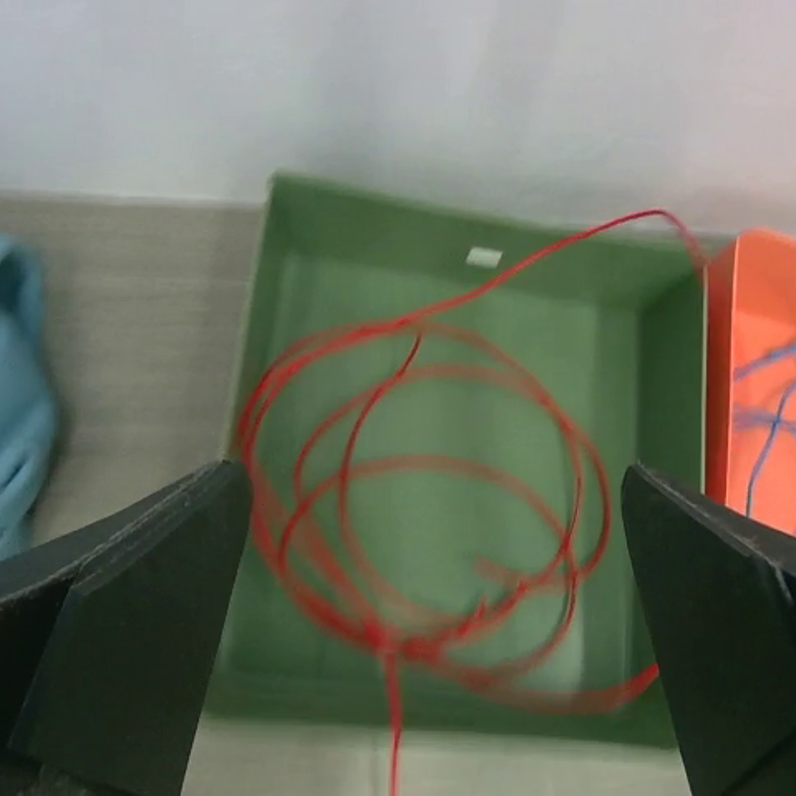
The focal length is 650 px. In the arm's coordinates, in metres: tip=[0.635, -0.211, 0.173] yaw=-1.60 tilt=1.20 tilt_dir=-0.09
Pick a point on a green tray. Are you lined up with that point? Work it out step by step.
Green tray: at (604, 319)
Where the gripper would land, going straight down: (380, 544)
Offset right in the picture ≈ 0.107 m
Offset up in the picture ≈ 0.111 m
Picture right, in the arm's axes = (cos(yaw), sin(yaw)) = (cos(-1.60), sin(-1.60)) = (-0.029, -1.000)
Picture up, in the arm's axes = (-sin(yaw), cos(yaw)) = (1.000, -0.029)
Move = offset right * picture right + offset up * picture up = 0.107 * (-0.029, -1.000) + 0.111 * (1.000, -0.029) = (0.108, -0.110) m
Goal = tip + move = (0.635, -0.211) + (0.108, -0.110) = (0.743, -0.321) m
Distance to move = sqrt(0.108^2 + (-0.110)^2) = 0.154 m
Lined up (within 0.02 m)? 0.154 >= 0.02, so no
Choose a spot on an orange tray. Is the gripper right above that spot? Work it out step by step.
Orange tray: at (776, 286)
Where the gripper would land, going straight down: (380, 544)
Offset right in the picture ≈ 0.183 m
Offset up in the picture ≈ 0.120 m
Picture right, in the arm's axes = (cos(yaw), sin(yaw)) = (cos(-1.60), sin(-1.60)) = (-0.029, -1.000)
Picture up, in the arm's axes = (-sin(yaw), cos(yaw)) = (1.000, -0.029)
Move = offset right * picture right + offset up * picture up = 0.183 * (-0.029, -1.000) + 0.120 * (1.000, -0.029) = (0.115, -0.186) m
Goal = tip + move = (0.635, -0.211) + (0.115, -0.186) = (0.750, -0.397) m
Distance to move = sqrt(0.115^2 + (-0.186)^2) = 0.219 m
Lined up (within 0.02 m)? 0.219 >= 0.02, so no
